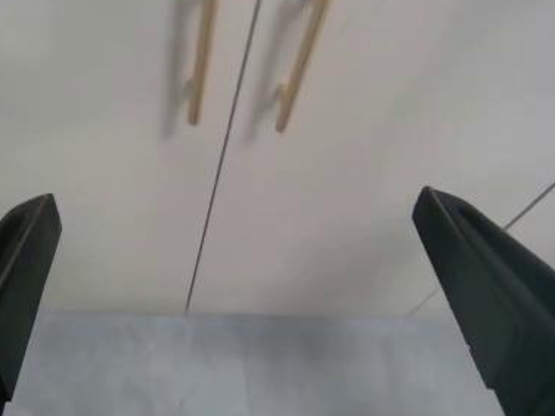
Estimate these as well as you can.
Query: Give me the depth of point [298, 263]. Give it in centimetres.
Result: 73.4cm
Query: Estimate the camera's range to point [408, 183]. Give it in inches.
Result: 24.1in
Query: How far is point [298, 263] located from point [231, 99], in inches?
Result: 13.4in
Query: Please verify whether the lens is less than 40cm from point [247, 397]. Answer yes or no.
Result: no
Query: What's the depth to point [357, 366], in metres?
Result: 0.940m
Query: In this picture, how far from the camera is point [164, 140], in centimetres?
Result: 48.6cm
